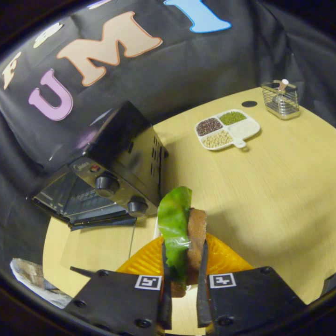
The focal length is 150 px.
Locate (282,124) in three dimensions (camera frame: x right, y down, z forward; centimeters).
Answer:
(27.2, -12.6, 28.2)

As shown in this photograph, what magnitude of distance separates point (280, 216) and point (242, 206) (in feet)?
0.221

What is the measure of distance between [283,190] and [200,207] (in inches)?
5.89

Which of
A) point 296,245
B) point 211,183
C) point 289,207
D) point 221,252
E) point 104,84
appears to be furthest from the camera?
point 104,84

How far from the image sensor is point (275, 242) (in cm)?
15.6

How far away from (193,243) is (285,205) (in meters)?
0.181

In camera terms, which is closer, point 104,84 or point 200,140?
point 200,140

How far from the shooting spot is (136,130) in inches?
11.39

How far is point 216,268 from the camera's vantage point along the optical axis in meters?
0.074

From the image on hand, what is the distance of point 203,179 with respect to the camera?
298mm

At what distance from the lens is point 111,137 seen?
21.3cm

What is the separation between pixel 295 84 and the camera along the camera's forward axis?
1.342 ft

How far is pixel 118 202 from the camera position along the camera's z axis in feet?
0.810

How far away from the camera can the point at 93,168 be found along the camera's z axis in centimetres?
18.4

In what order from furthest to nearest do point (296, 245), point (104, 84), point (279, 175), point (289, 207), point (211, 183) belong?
point (104, 84)
point (211, 183)
point (279, 175)
point (289, 207)
point (296, 245)

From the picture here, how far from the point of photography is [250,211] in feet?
0.684

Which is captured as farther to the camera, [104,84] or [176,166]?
[104,84]

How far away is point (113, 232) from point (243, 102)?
0.573m

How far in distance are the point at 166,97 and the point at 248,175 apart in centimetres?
48.0

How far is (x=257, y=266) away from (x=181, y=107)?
24.91 inches

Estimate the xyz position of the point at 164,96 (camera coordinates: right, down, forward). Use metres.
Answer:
(-0.019, -0.325, 0.550)

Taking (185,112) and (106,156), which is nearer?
(106,156)

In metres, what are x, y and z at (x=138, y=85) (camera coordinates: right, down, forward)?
(-0.125, -0.368, 0.514)
